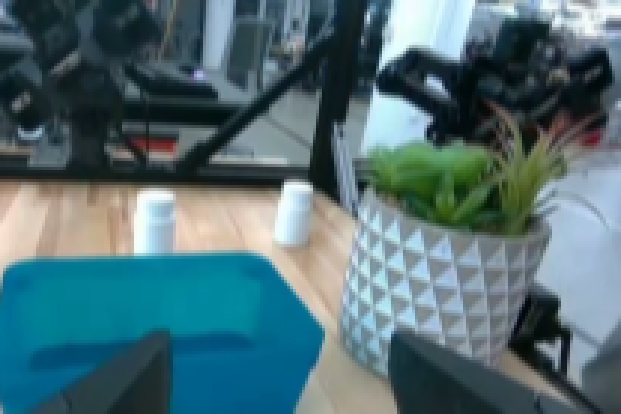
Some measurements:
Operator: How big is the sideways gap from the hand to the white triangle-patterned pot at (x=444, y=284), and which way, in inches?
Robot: 5.8 in to the right
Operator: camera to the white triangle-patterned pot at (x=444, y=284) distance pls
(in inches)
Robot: 14.8 in
